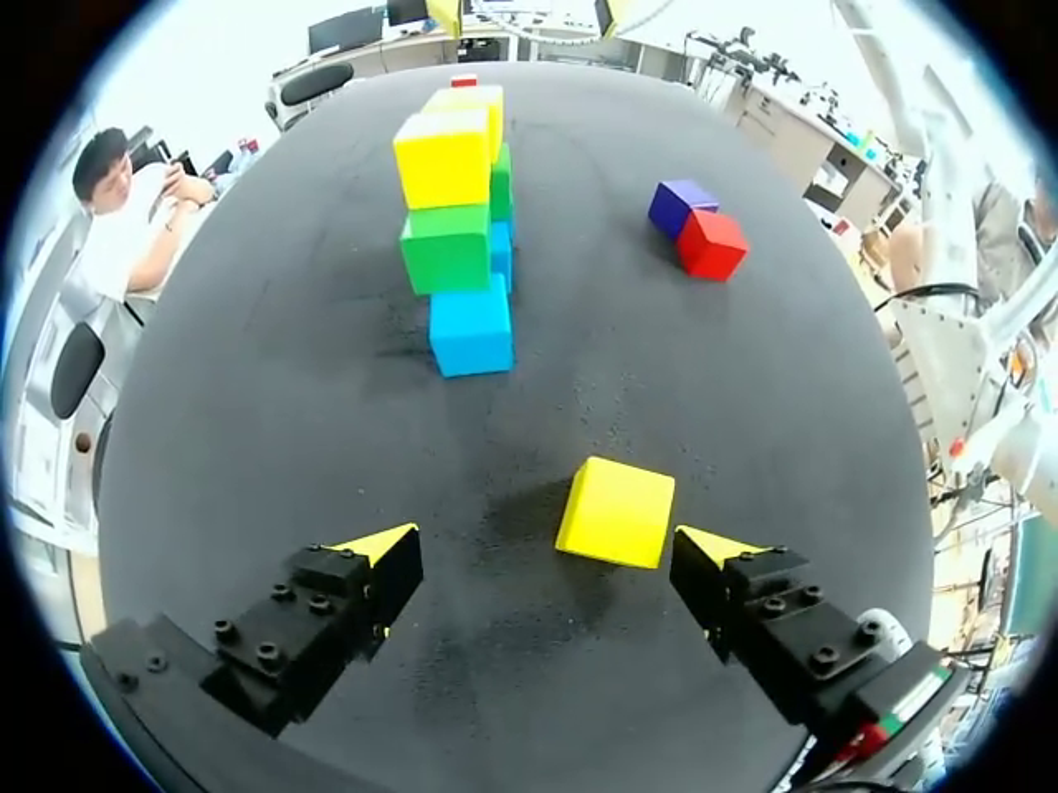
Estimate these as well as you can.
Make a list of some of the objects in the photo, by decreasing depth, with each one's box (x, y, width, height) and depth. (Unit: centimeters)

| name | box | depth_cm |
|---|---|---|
| purple cube | [648, 180, 71, 63] | 18.0 |
| red cube | [676, 208, 73, 73] | 16.1 |
| blue cube | [489, 221, 23, 73] | 14.4 |
| green cube | [489, 142, 25, 79] | 13.0 |
| blue cube | [430, 274, 84, 104] | 12.3 |
| green cube | [400, 203, 91, 93] | 10.7 |
| yellow cube | [555, 456, 119, 112] | 10.2 |
| yellow cube | [393, 109, 98, 101] | 9.0 |

